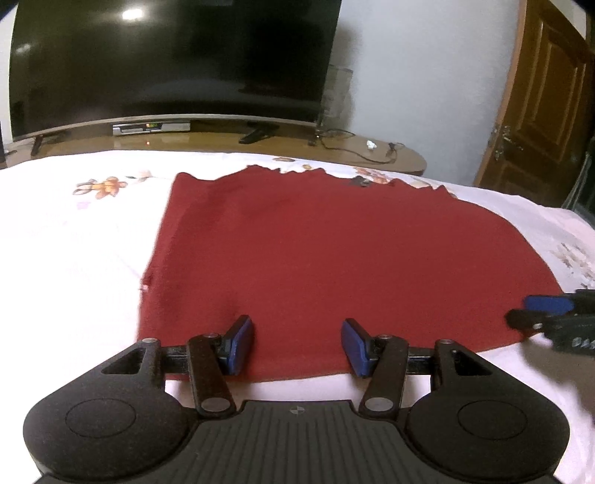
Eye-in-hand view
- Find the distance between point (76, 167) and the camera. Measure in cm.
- 28.4 cm.
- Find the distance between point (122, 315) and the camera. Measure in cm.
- 13.9 cm.
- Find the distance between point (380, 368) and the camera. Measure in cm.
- 8.1 cm.
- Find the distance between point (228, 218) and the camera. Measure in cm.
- 22.9 cm.
